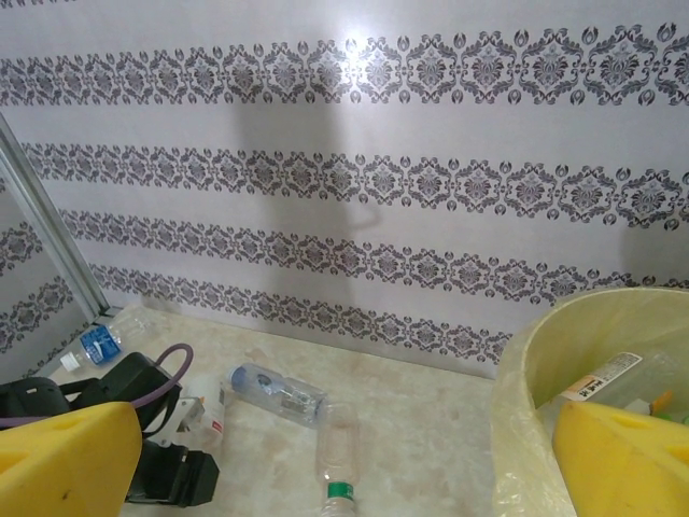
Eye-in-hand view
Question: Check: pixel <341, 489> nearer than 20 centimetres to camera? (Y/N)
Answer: N

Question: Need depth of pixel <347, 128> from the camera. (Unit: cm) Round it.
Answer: 53 centimetres

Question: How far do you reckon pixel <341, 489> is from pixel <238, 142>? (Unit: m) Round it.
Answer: 0.48 metres

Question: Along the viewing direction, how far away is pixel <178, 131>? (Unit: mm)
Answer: 626 millimetres

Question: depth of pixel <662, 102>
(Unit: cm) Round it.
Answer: 40 centimetres

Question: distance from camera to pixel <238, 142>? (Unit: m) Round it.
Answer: 0.60 metres

